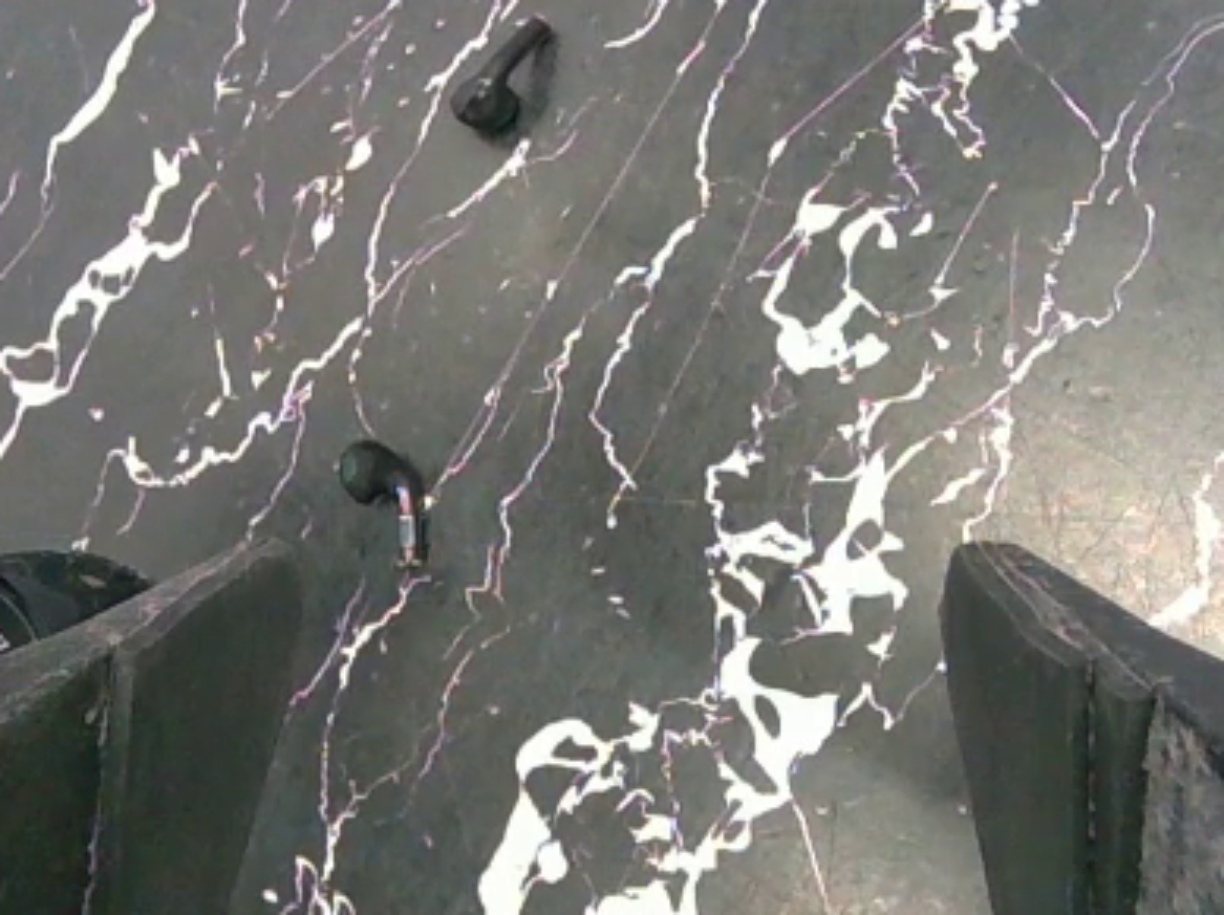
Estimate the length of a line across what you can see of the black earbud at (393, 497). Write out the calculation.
Physical size ≈ 2.9 cm
Opposite edges: (354, 444), (427, 542)
Size in pixels = √((427 - 354)² + (542 - 444)²) = 122 px
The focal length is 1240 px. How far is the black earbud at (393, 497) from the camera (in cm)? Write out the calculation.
Distance = focal length · physical size / size in pixels = 1240 · 2.9 / 122 = 29.5 cm
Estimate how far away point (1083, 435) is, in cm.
25.6
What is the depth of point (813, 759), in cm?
26.1
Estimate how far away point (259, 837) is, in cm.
29.8
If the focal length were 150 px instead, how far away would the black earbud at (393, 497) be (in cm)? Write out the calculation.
Distance = focal length · physical size / size in pixels = 150 · 2.9 / 122 = 3.6 cm
